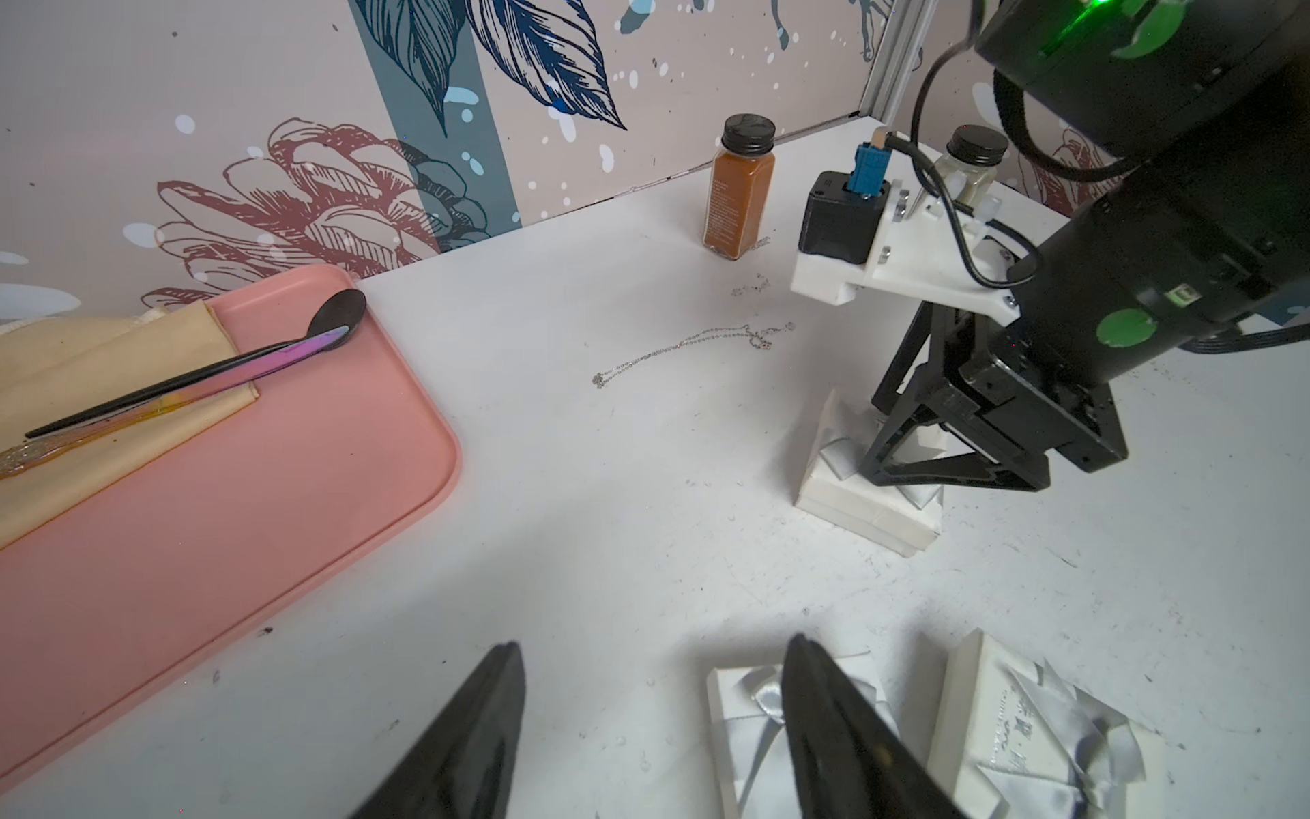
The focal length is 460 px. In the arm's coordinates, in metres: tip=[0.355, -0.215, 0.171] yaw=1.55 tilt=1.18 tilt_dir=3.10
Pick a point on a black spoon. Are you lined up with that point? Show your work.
Black spoon: at (212, 372)
Spot straight below the gripper: (639, 753)
Error right in the image ≈ -0.305 m
Error up in the image ≈ 0.204 m
Image right, in the arm's axes = (cos(yaw), sin(yaw)) = (cos(1.55), sin(1.55)) = (0.021, 1.000)
Image up, in the arm's axes = (-sin(yaw), cos(yaw)) = (-1.000, 0.021)
Move = error right × image right + error up × image up = -0.305 × (0.021, 1.000) + 0.204 × (-1.000, 0.021) = (-0.210, -0.301) m
New position = tip + move = (0.355, -0.215) + (-0.210, -0.301) = (0.145, -0.516) m
Length of the move = √((-0.210)² + (-0.301)²) = 0.367 m
Lined up (within 0.02 m)? 0.367 ≥ 0.02, so no
